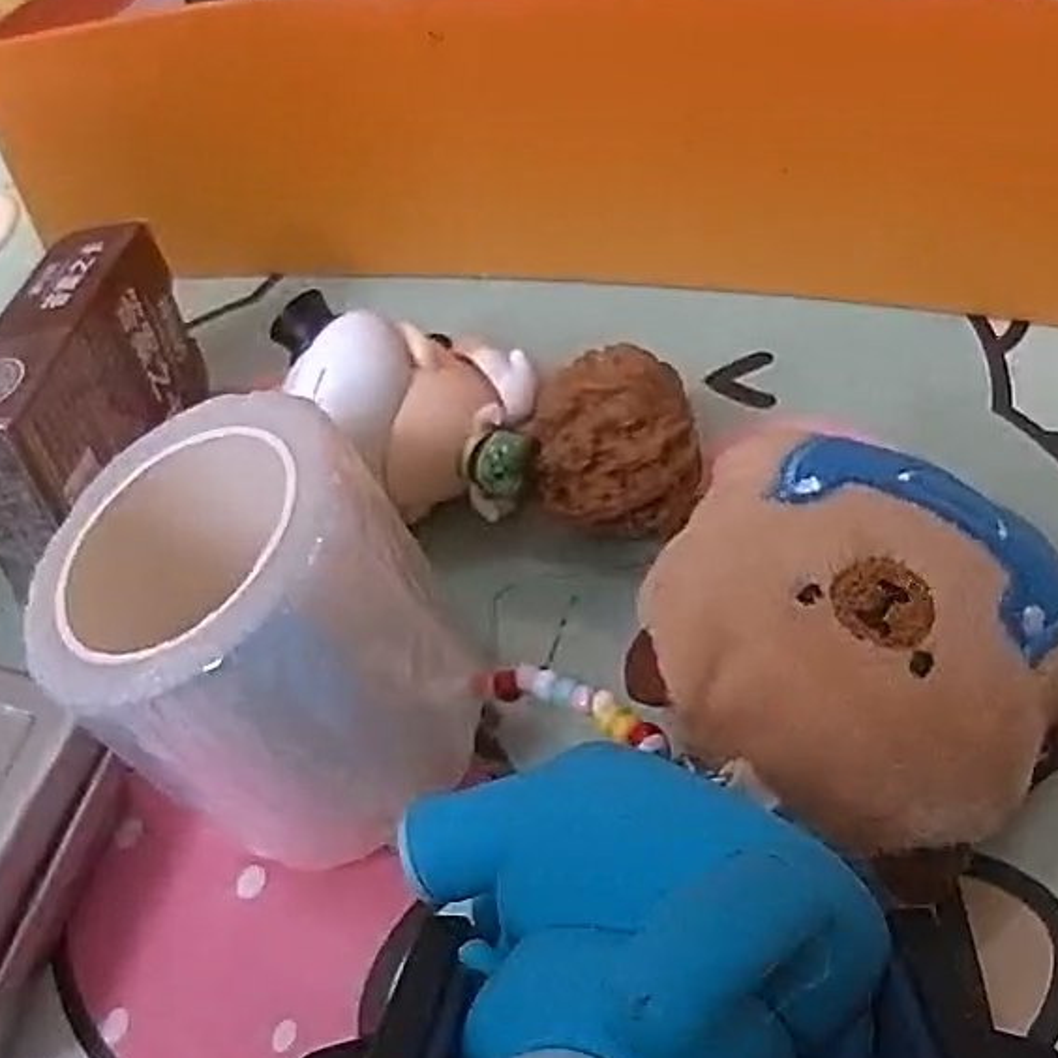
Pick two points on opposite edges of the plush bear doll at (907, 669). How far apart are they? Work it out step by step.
Real size ≈ 4.6 cm
Endpoints: (686, 525), (1042, 758)
Size in the image = √((1042 − 686)² + (758 − 525)²) = 425 px
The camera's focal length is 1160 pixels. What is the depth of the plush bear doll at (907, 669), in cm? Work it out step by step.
Depth = focal length × real size ÷ size in the image = 1160 × 4.6 ÷ 425 = 12.6 cm
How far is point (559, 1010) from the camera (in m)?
0.093
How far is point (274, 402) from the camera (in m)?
0.124
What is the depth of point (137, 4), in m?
0.242
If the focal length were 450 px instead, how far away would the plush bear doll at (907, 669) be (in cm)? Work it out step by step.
Depth = focal length × real size ÷ size in the image = 450 × 4.6 ÷ 425 = 4.9 cm
